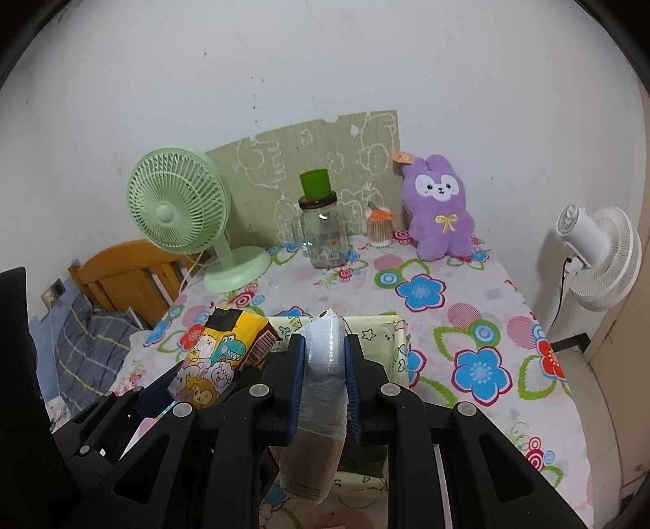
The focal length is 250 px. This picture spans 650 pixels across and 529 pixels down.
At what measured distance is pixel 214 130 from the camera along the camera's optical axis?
478mm

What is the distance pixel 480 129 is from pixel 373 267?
1.343 ft

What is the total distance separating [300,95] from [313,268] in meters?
0.378

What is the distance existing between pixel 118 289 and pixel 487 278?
1.240m

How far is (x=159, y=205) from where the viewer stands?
0.345 meters

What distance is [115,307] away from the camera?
894 mm

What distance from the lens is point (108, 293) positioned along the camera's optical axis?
83.6 centimetres

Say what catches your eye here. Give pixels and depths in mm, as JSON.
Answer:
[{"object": "cartoon pack", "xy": [215, 358], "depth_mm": 132}, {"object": "fabric basket", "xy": [396, 338], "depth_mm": 206}]

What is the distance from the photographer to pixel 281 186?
1.818 feet

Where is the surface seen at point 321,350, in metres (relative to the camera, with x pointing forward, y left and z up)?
(0.113, 0.001, -0.033)

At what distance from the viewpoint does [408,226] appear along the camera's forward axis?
1.876 ft

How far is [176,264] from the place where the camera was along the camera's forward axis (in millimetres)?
707

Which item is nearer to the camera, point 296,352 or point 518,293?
point 296,352

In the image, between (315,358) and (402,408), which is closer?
(402,408)

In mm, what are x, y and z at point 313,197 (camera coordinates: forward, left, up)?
(427, 18, 143)

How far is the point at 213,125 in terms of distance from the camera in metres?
0.470

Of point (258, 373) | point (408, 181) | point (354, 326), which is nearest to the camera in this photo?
point (258, 373)

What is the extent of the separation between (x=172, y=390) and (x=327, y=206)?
0.374 meters
